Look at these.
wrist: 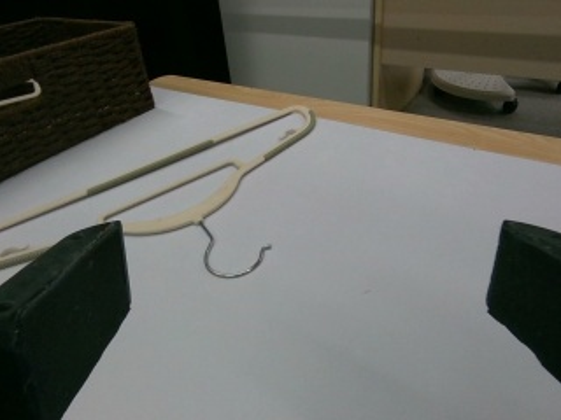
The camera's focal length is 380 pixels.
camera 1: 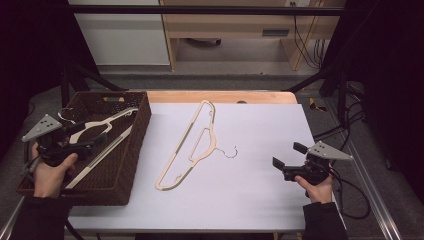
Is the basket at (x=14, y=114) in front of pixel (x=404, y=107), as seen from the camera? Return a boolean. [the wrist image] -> True
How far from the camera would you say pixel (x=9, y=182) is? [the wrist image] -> 42.6 cm
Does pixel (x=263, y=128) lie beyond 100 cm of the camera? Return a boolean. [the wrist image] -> False
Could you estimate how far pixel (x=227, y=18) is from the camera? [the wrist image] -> 167.5 cm
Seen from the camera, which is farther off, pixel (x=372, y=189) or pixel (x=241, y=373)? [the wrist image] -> Pixel (x=372, y=189)
